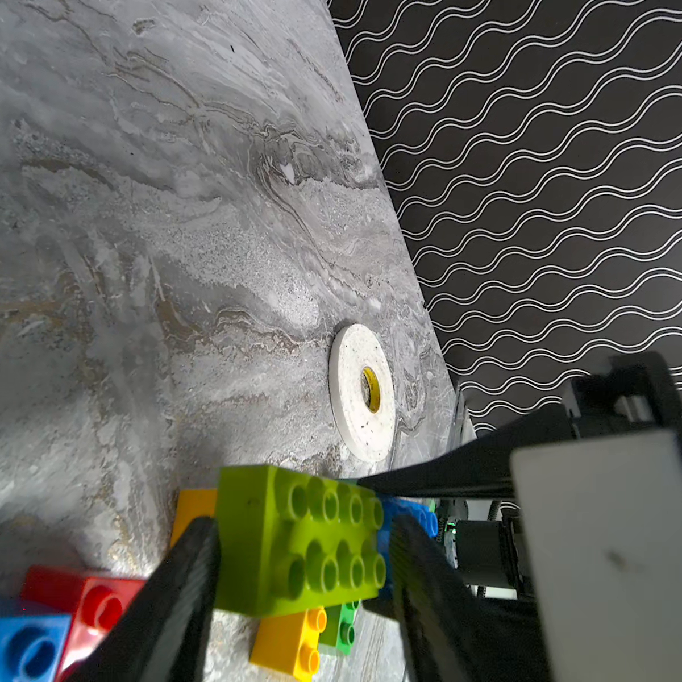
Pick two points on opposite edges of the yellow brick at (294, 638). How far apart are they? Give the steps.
Physical span ≈ 3.2 cm
Edge pixels: (258, 629), (317, 645)
Apparent span = √((317 − 258)² + (645 − 629)²) = 61 px
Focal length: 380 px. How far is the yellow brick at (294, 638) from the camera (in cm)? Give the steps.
Distance = focal length × physical span / apparent span = 380 × 3.2 / 61 = 19.9 cm
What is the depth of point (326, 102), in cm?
46.1
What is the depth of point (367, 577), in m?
0.124
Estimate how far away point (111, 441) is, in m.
0.164
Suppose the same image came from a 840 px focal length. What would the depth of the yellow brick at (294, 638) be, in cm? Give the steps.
Distance = focal length × physical span / apparent span = 840 × 3.2 / 61 = 44.1 cm
